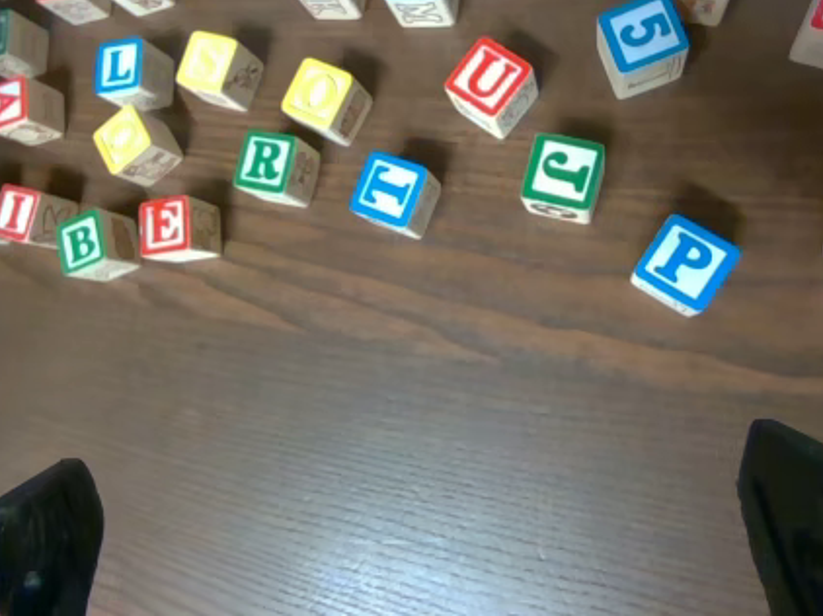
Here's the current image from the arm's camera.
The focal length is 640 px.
- For the yellow-faced cube at (328, 102), what's the left/right correction for the gripper?
A: right: 3.5 cm
B: left: 3.5 cm
- B
- Check whether the red-faced cube at (180, 219) sits less than 40 cm away from the jaw tips.
A: No
B: Yes
- B
- does the gripper need to shift left to line up with the yellow-topped cube at (219, 71)
A: No
B: Yes
- B
